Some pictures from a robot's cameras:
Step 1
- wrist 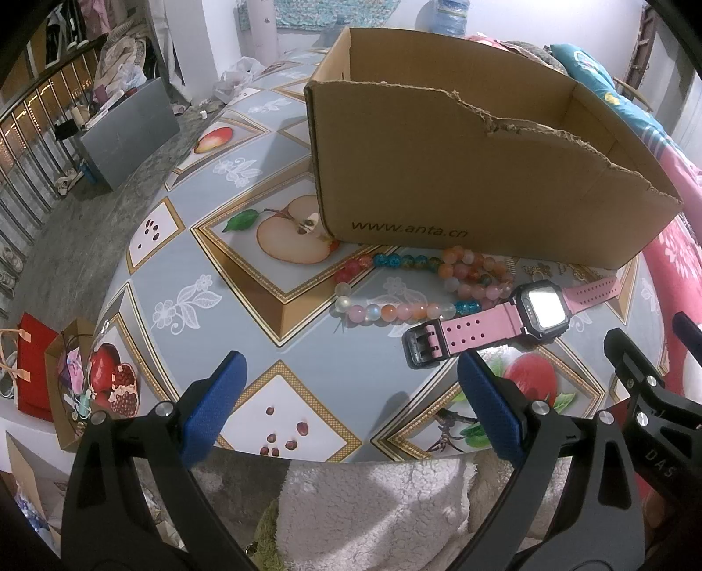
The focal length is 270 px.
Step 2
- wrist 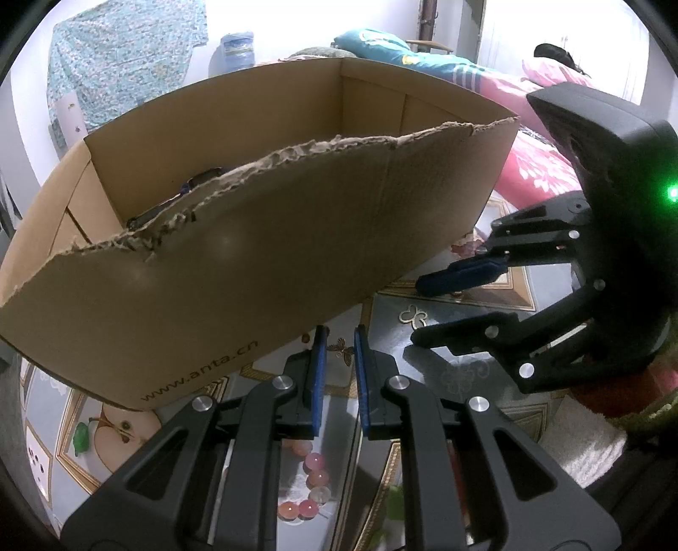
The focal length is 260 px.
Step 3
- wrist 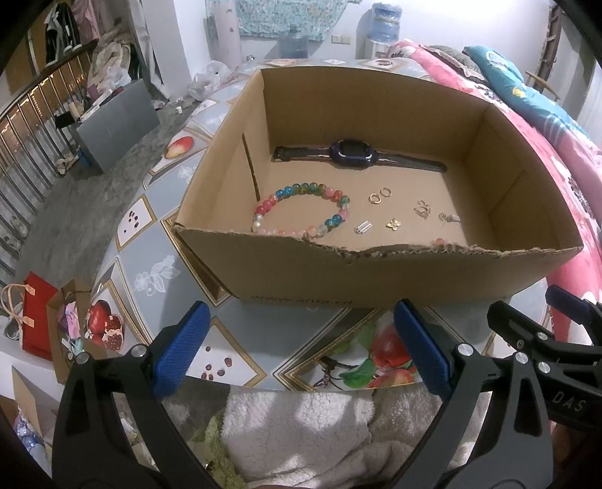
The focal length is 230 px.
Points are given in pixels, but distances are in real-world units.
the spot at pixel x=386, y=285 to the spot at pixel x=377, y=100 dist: 22.0 centimetres
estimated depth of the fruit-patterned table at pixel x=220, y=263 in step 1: 18.1 centimetres
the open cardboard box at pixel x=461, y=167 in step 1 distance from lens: 11.8 centimetres
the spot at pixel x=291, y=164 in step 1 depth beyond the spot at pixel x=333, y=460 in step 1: 11.0 centimetres
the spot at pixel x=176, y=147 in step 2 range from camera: 20.3 centimetres
